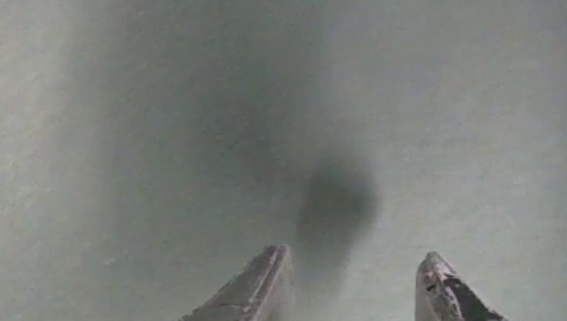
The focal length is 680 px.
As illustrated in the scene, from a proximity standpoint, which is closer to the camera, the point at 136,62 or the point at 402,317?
the point at 136,62

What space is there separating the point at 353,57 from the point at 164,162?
5.1 centimetres

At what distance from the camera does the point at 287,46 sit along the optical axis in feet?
0.524

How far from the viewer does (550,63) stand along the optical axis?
16.6 cm

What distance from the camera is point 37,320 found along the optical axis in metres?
0.169

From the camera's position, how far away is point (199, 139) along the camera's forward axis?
16.3cm

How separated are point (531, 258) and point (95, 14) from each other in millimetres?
125

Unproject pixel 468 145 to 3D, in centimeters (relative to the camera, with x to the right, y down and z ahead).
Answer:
(4.7, -0.4, 16.9)

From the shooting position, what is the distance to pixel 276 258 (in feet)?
0.453

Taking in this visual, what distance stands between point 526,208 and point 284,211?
6.4 cm

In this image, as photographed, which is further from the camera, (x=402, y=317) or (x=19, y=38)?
(x=402, y=317)

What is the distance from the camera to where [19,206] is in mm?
162

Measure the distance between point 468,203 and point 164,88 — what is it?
8.1 centimetres

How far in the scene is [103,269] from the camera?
0.168m

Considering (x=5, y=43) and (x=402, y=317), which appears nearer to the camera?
(x=5, y=43)

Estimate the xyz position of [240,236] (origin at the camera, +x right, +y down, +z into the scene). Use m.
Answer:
(-0.010, 0.019, 0.169)

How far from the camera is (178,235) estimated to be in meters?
0.167

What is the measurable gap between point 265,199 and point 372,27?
0.049 metres

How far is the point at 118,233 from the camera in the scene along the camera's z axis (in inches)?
6.53

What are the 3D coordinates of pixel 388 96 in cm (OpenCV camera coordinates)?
(2.6, -1.5, 16.4)

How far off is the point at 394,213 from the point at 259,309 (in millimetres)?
73
